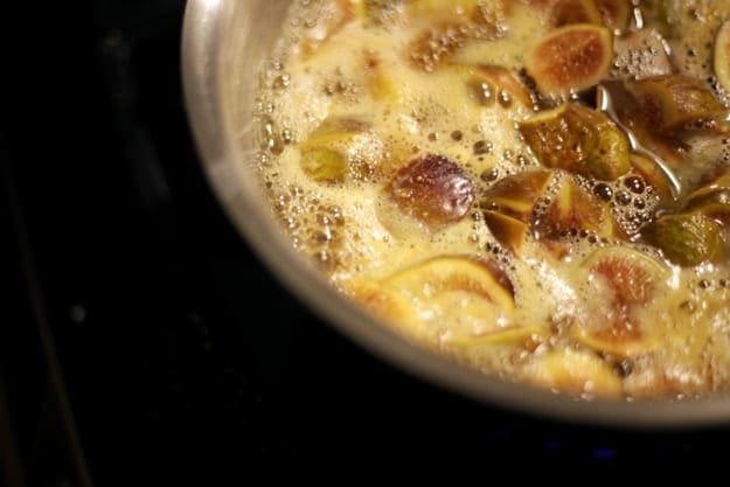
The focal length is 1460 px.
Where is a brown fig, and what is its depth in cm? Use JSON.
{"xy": [578, 141], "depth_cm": 48.3}
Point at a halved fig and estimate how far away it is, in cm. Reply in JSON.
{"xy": [456, 280], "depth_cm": 44.7}
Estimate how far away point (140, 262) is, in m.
0.497
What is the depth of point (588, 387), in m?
0.434
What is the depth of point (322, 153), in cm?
46.6
